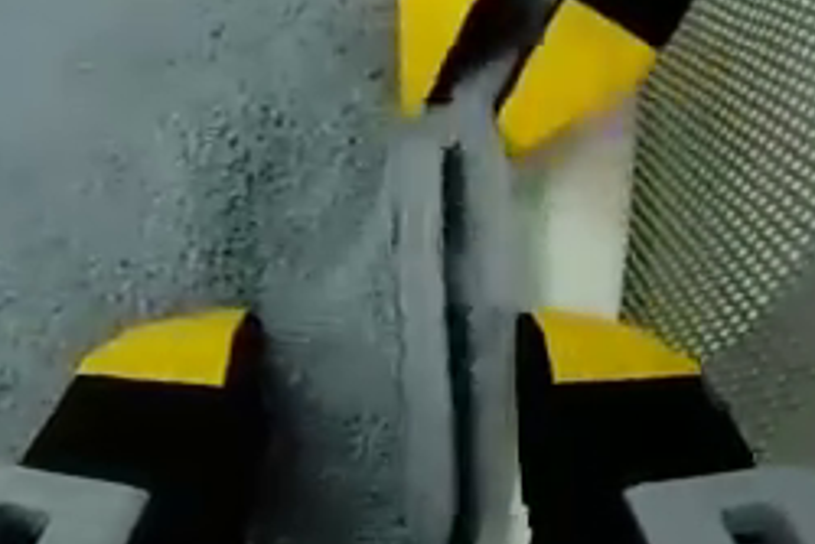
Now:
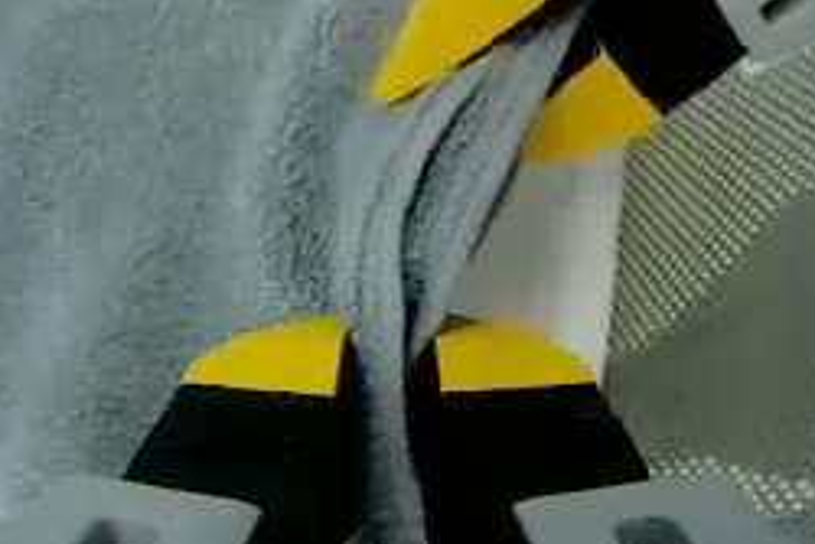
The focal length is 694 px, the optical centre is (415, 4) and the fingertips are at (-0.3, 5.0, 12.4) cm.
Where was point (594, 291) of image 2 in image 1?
[604, 265]
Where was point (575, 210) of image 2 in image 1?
[581, 171]
